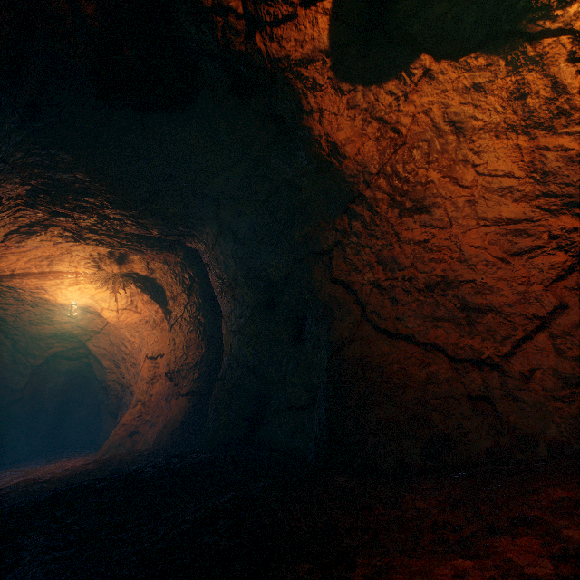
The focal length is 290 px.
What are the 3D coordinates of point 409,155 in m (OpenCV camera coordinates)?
(1.55, -1.75, 3.78)

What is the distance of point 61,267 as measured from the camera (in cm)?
802

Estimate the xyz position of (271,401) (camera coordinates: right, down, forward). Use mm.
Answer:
(-329, 1965, 5133)

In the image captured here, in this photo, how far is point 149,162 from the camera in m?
4.98

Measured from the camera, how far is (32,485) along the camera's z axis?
14.1 feet

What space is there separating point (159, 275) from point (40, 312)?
16.1ft

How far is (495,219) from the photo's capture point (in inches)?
135

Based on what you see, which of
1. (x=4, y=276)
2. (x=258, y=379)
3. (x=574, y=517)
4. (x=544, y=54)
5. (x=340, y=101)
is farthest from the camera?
(x=4, y=276)

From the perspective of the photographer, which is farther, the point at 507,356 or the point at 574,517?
the point at 507,356

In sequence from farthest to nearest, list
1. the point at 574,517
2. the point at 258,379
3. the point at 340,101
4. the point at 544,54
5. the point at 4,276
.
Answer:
1. the point at 4,276
2. the point at 258,379
3. the point at 340,101
4. the point at 544,54
5. the point at 574,517

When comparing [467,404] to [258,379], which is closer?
[467,404]

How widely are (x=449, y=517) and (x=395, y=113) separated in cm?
417

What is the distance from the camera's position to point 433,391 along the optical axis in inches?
121

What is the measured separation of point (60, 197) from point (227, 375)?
4.44 metres

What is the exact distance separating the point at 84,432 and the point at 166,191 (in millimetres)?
10891

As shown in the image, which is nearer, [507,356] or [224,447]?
[507,356]

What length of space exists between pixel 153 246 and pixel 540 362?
23.5 ft

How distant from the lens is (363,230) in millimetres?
4180

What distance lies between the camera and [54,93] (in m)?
3.62

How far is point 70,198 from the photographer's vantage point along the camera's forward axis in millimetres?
5148

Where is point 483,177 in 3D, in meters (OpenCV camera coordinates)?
(2.28, -1.33, 3.42)

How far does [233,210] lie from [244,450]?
14.4 feet

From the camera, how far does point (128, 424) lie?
7871 millimetres
